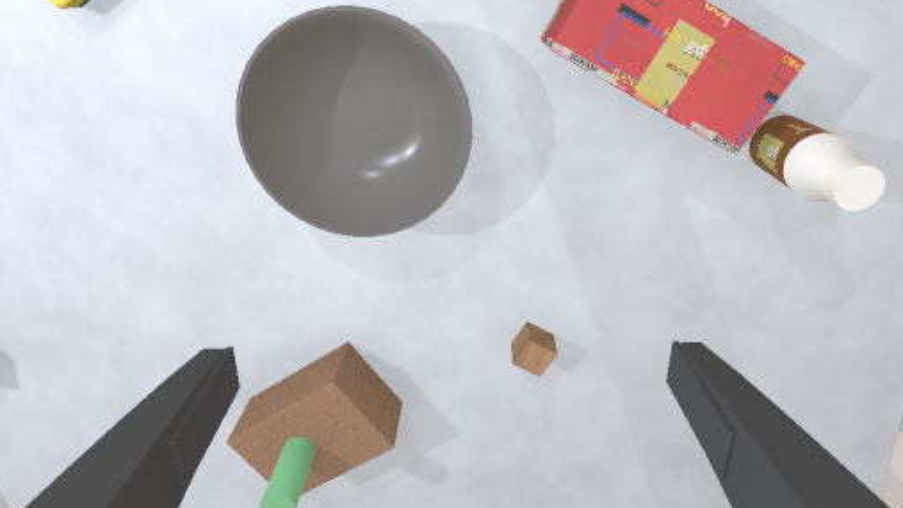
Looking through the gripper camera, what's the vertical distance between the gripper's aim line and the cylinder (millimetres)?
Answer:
311 millimeters down
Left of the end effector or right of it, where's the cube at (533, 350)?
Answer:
right
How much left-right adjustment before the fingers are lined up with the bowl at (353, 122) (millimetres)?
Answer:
81 millimeters to the left
